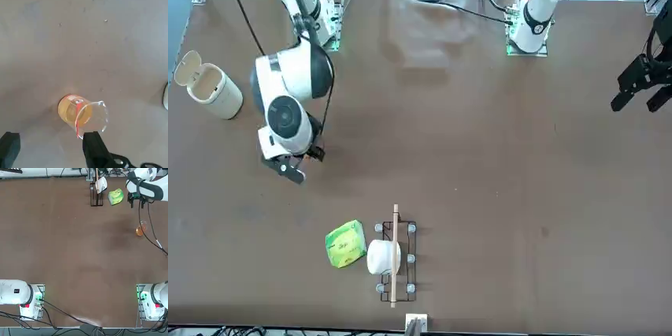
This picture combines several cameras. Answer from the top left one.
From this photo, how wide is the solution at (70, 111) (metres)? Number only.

0.077

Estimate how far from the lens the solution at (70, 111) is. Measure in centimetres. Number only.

30.4

